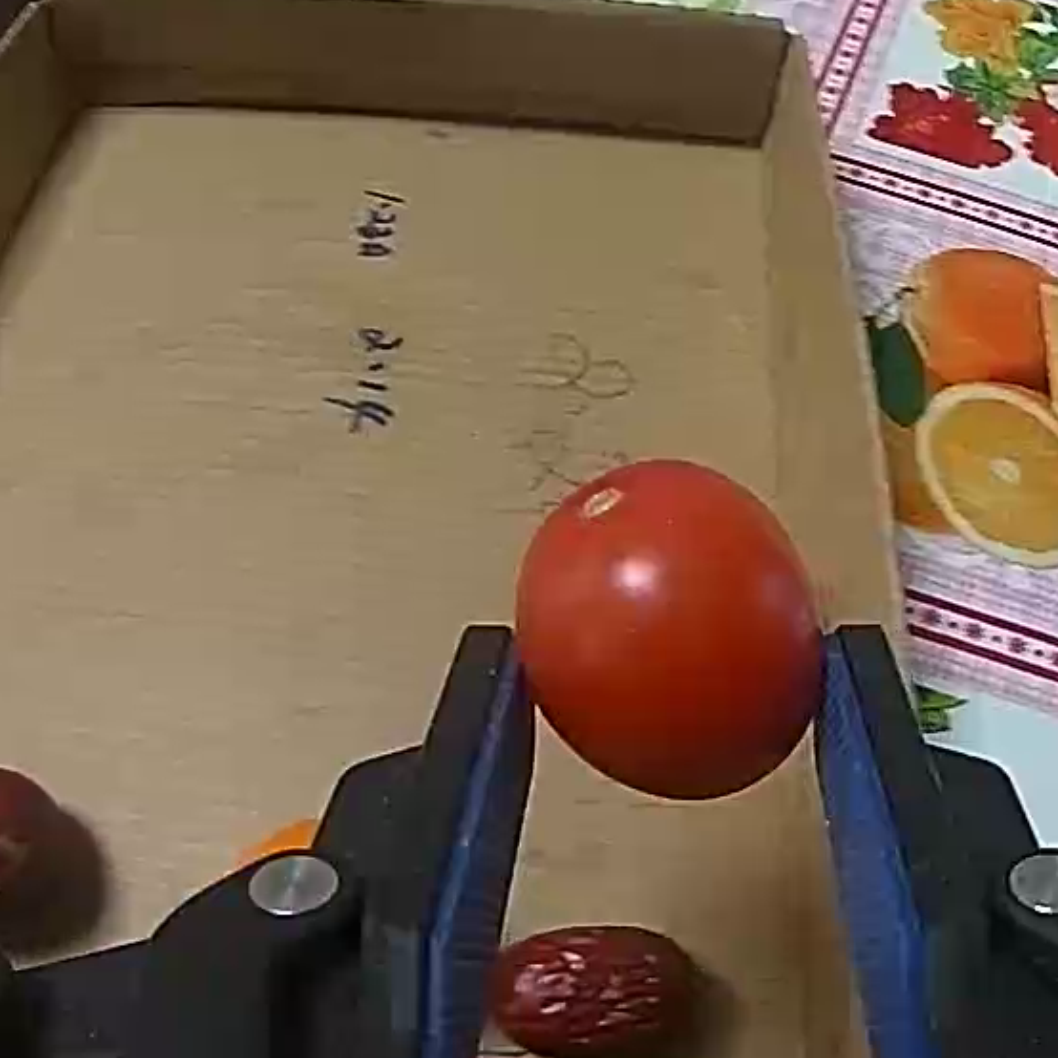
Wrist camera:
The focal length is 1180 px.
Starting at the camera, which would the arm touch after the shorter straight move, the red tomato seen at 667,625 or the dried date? the red tomato
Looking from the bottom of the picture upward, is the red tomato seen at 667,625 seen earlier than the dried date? no
